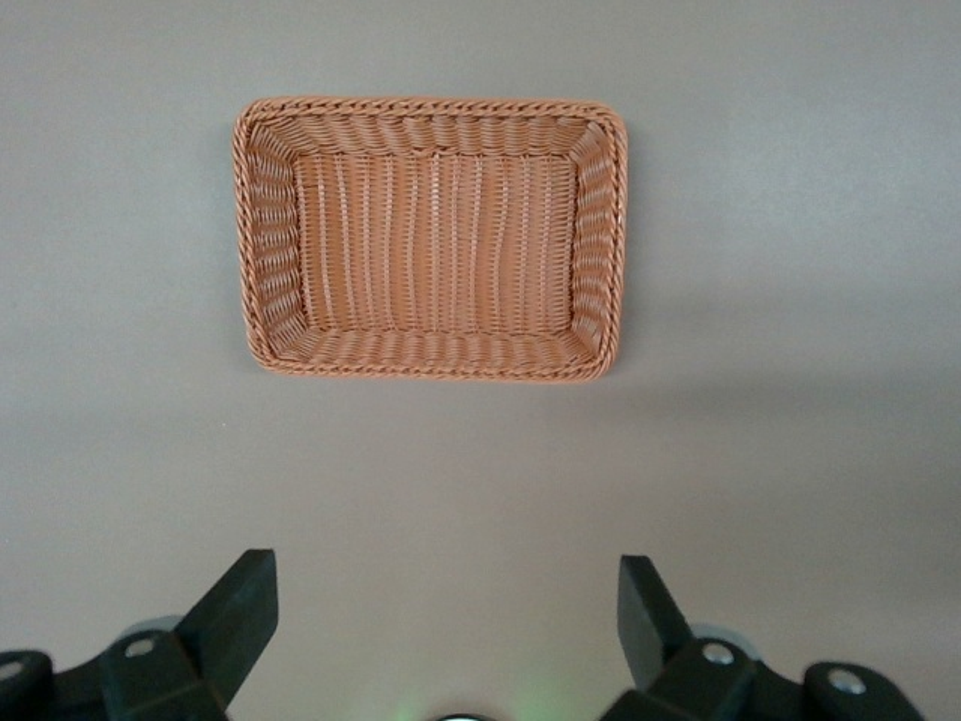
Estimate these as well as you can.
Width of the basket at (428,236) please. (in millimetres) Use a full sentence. Width-wise, the basket at (428,236) comes in at 241 millimetres.
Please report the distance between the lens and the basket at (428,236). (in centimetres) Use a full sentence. The camera sees the basket at (428,236) at a depth of 57.2 centimetres.
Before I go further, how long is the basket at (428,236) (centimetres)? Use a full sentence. The longest side of the basket at (428,236) is approximately 34.3 centimetres.
